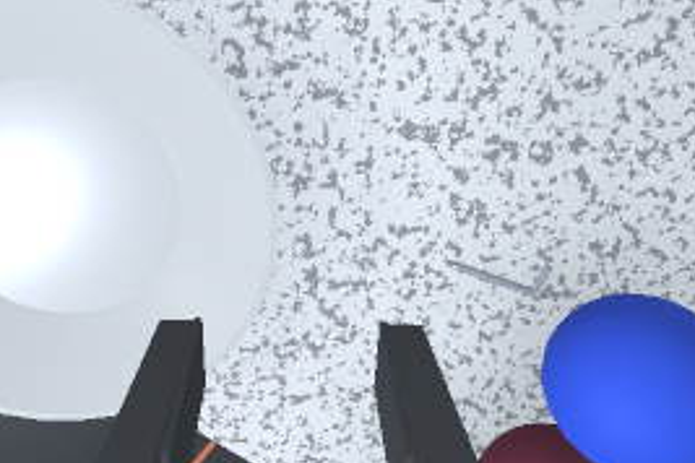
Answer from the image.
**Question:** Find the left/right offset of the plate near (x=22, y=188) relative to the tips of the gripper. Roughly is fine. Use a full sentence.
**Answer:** Compared with the fingertips, the plate near (x=22, y=188) sits off to the side by 4 inches left.

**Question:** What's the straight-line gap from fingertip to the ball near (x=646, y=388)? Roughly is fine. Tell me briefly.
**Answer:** Distance from the fingertips to the ball near (x=646, y=388): 5 inches.

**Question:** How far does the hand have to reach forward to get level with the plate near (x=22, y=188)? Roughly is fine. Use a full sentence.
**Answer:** The gripper's remaining advance to be level with the plate near (x=22, y=188) is 4 inches.

